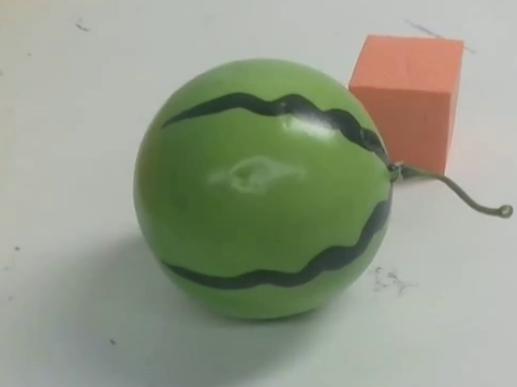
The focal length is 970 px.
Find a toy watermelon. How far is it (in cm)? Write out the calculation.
Location: (263, 190)
Edges: (247, 59), (355, 280)
Size in the image = √((355 − 247)² + (280 − 59)²) = 246 px
Actual size ≈ 6.8 cm
Distance = focal length × actual size ÷ size in the image = 970 × 6.8 ÷ 246 = 26.8 cm
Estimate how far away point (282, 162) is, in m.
0.248
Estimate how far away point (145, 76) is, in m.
0.405
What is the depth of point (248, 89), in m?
0.256
